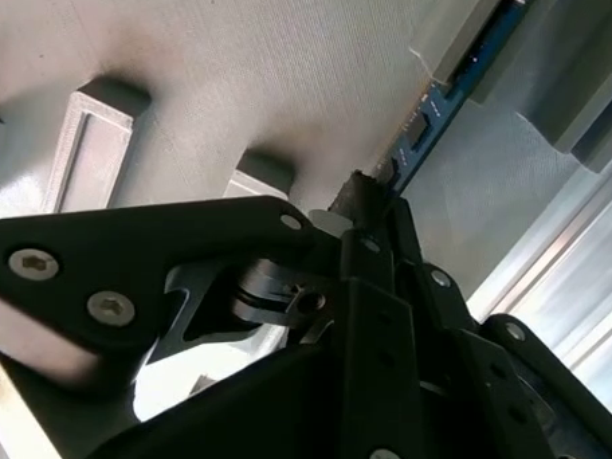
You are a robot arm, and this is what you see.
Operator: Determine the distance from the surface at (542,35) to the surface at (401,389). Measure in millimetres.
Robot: 107 mm
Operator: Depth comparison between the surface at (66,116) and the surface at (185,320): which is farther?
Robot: the surface at (66,116)
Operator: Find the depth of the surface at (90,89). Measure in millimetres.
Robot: 149 mm
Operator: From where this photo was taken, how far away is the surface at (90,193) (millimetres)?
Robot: 165 mm
